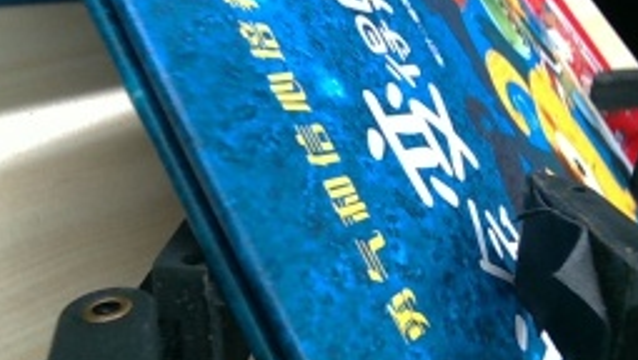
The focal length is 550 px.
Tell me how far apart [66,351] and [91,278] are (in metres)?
0.116

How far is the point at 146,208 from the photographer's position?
0.621 ft

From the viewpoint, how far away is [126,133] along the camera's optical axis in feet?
0.651

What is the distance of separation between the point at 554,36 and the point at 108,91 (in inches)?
9.86

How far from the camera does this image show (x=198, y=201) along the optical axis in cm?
6.9

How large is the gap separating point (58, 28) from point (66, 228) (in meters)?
0.079

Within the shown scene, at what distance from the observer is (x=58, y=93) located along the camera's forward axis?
193 mm

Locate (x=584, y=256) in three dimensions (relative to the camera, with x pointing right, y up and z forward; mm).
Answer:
(39, -11, 78)

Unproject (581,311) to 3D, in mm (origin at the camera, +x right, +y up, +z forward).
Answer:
(37, -19, 75)

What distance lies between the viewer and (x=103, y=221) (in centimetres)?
18.0

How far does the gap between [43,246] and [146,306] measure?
0.116 m

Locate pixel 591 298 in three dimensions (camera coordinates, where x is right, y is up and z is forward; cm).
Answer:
(3.8, -1.7, 7.3)

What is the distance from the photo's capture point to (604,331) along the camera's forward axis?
0.070m

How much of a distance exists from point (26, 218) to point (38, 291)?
2.3 cm

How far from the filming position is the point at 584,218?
8.3cm

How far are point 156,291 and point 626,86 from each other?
11.97 inches

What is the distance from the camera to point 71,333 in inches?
2.55

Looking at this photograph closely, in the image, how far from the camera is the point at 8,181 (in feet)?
0.563
